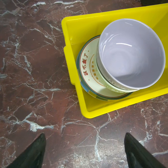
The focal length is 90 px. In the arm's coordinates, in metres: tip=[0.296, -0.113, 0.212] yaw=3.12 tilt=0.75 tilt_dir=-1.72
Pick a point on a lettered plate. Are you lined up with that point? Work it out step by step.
Lettered plate: pixel (87, 68)
Going straight down, the gripper lands at: (76, 120)
Gap right in the image ≈ 0.031 m
Gap up in the image ≈ 0.146 m
Image right, in the arm's axes = (cos(yaw), sin(yaw)) = (cos(3.12), sin(3.12)) = (-1.000, 0.022)
Image up, in the arm's axes = (-sin(yaw), cos(yaw)) = (-0.022, -1.000)
Move = gap right · image right + gap up · image up = 0.031 · (-1.000, 0.022) + 0.146 · (-0.022, -1.000) = (-0.034, -0.145) m
Goal = tip + move = (0.296, -0.113) + (-0.034, -0.145) = (0.262, -0.258) m
Distance to move = √((-0.034)² + (-0.145)²) = 0.149 m
Lined up (within 0.02 m)? 0.149 ≥ 0.02, so no
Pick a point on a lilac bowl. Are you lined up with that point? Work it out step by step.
Lilac bowl: pixel (131, 58)
Going straight down, the gripper lands at: (76, 120)
Gap right in the image ≈ 0.145 m
Gap up in the image ≈ 0.156 m
Image right, in the arm's axes = (cos(yaw), sin(yaw)) = (cos(3.12), sin(3.12)) = (-1.000, 0.022)
Image up, in the arm's axes = (-sin(yaw), cos(yaw)) = (-0.022, -1.000)
Move = gap right · image right + gap up · image up = 0.145 · (-1.000, 0.022) + 0.156 · (-0.022, -1.000) = (-0.148, -0.153) m
Goal = tip + move = (0.296, -0.113) + (-0.148, -0.153) = (0.148, -0.266) m
Distance to move = √((-0.148)² + (-0.153)²) = 0.213 m
Lined up (within 0.02 m)? 0.213 ≥ 0.02, so no
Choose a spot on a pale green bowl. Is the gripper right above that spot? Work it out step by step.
Pale green bowl: pixel (104, 82)
Going straight down, the gripper lands at: (76, 120)
Gap right in the image ≈ 0.060 m
Gap up in the image ≈ 0.087 m
Image right, in the arm's axes = (cos(yaw), sin(yaw)) = (cos(3.12), sin(3.12)) = (-1.000, 0.022)
Image up, in the arm's axes = (-sin(yaw), cos(yaw)) = (-0.022, -1.000)
Move = gap right · image right + gap up · image up = 0.060 · (-1.000, 0.022) + 0.087 · (-0.022, -1.000) = (-0.062, -0.086) m
Goal = tip + move = (0.296, -0.113) + (-0.062, -0.086) = (0.234, -0.199) m
Distance to move = √((-0.062)² + (-0.086)²) = 0.106 m
Lined up (within 0.02 m)? 0.106 ≥ 0.02, so no
